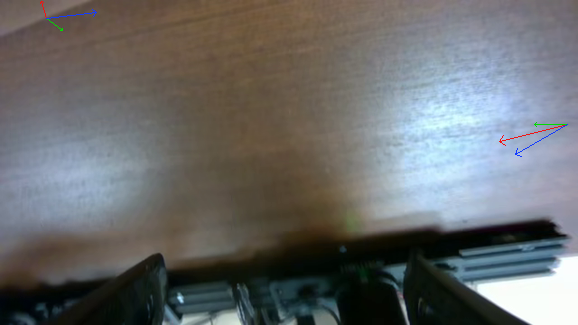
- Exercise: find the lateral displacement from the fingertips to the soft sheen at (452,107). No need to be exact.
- 0.13 m right
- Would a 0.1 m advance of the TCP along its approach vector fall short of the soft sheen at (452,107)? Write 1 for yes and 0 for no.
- 1
